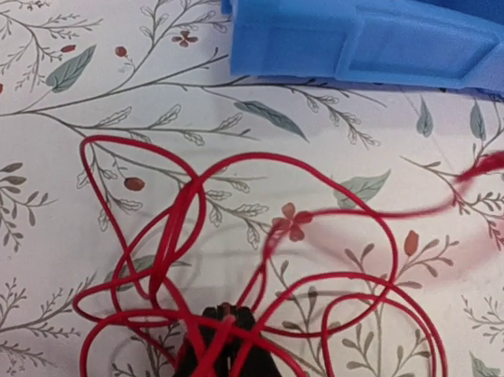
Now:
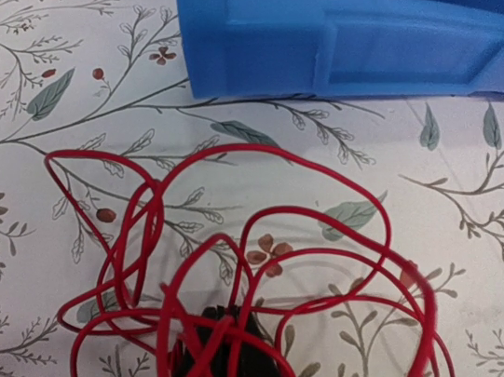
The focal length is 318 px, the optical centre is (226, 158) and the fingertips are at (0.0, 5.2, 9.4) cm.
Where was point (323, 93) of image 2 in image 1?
[342, 78]
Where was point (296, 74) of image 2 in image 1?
[322, 60]
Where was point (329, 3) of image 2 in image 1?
out of view
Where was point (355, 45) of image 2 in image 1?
[374, 38]
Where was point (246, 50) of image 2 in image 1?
[289, 34]
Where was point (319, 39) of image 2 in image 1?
[348, 30]
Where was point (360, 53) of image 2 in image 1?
[376, 46]
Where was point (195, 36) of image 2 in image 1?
[251, 17]
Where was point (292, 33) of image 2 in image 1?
[330, 23]
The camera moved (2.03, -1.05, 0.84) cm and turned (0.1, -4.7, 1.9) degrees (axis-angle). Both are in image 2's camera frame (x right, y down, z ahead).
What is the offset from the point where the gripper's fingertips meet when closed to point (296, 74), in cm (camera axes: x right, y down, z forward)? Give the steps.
Match in image 1: (322, 60)
Lens distortion: too large to triangulate
Depth by eye ≈ 9.4 cm
Right of the camera ≈ 2.2 cm
Down from the camera ≈ -2.6 cm
Offset = (right, down, depth) - fingertips = (2.2, -2.6, 9.4) - (0.0, 5.2, 9.4) = (2.2, -7.8, 0.0) cm
Between the fingers? no
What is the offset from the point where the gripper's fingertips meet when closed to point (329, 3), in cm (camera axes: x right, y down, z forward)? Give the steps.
Match in image 1: out of view, so can't triangulate
Depth by eye ≈ 7.7 cm
Right of the camera ≈ 2.8 cm
Down from the camera ≈ -4.3 cm
Offset = (right, down, depth) - fingertips = (2.8, -4.3, 7.7) - (0.0, 5.2, 9.4) = (2.8, -9.5, -1.7) cm
Between the fingers? no
